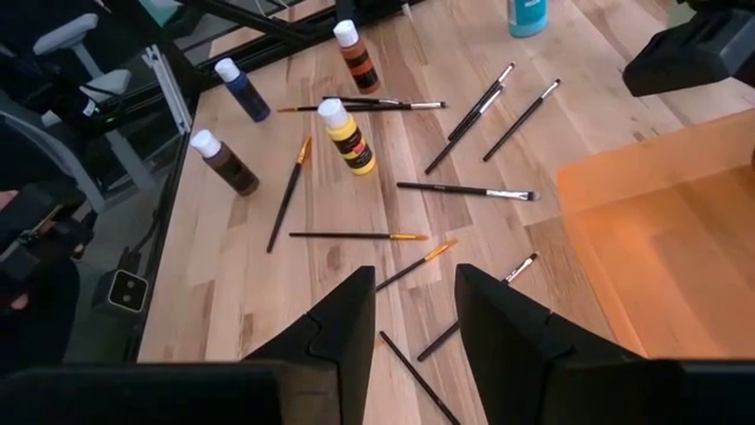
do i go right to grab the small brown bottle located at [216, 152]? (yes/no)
no
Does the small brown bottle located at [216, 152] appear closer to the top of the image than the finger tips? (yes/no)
Yes.
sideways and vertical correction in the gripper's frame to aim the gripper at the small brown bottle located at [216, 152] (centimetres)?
It's 21.3 centimetres to the left and 3.8 centimetres down.
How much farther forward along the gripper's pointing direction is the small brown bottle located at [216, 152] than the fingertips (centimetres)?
35.6 centimetres ahead.
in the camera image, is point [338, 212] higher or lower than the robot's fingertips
Point [338, 212] is higher in the camera image.
